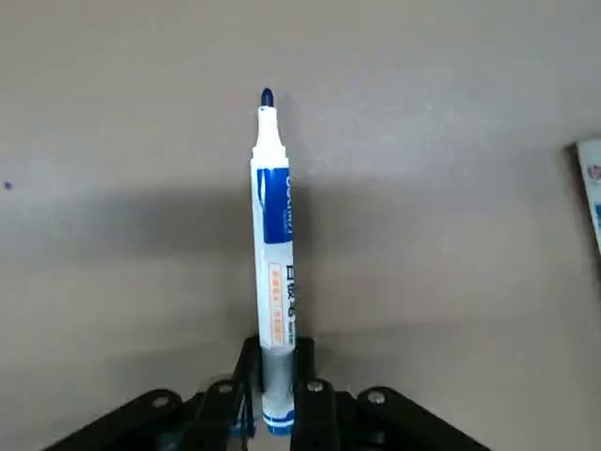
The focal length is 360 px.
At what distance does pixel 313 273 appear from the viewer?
0.151m

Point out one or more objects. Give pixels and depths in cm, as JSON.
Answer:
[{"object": "marker", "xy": [274, 272], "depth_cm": 13.5}]

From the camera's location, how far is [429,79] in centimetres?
14.2

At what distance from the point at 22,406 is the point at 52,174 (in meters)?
0.105

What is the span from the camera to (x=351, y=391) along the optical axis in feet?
0.513

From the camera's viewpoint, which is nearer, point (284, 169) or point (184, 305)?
point (284, 169)

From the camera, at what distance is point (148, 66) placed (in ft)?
0.475

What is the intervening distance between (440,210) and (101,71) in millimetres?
148

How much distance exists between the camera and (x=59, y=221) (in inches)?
6.01

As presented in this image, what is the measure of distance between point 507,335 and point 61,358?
0.193m

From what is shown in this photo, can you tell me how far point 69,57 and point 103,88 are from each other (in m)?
0.018

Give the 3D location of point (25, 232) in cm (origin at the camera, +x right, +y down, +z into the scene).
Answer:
(-11.8, 0.2, 15.4)

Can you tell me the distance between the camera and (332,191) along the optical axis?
0.147 meters

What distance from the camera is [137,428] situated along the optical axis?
93mm

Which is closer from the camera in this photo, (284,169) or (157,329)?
(284,169)

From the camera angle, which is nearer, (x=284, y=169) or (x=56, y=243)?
(x=284, y=169)

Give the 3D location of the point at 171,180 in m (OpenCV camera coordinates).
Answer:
(-0.054, -0.019, 0.149)

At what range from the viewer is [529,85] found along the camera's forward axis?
0.140 meters
